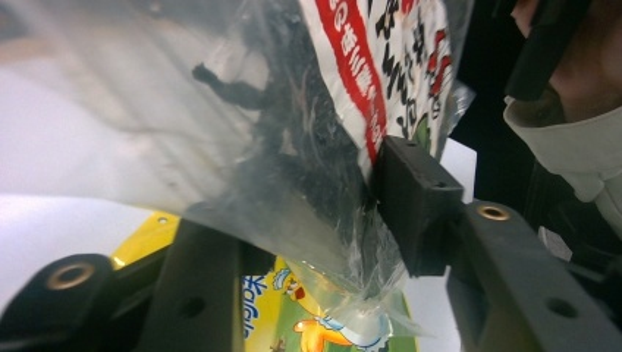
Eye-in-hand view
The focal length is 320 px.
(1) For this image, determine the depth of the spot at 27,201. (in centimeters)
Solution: 22 centimeters
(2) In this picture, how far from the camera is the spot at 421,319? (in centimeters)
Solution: 23 centimeters
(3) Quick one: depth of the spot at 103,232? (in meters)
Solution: 0.22 meters
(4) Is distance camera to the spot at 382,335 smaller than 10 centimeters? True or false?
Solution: false
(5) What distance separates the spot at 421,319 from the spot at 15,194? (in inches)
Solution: 12 inches
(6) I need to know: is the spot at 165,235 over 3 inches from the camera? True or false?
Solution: true
